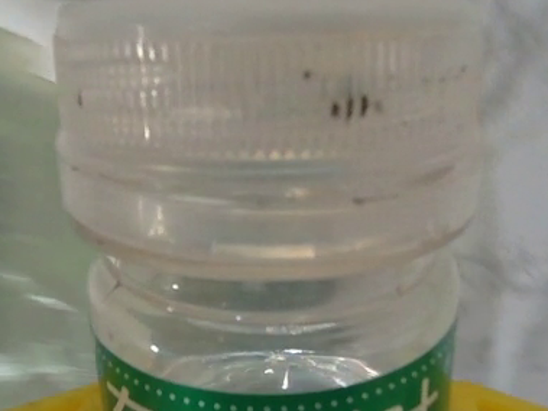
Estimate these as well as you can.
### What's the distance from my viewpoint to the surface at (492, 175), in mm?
366 mm

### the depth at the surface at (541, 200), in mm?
346 mm

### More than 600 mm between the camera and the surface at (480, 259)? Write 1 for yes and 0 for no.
0

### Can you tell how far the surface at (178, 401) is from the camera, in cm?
6.2 cm

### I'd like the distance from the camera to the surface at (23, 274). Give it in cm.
43.1 cm

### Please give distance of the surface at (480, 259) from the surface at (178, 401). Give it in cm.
33.1 cm

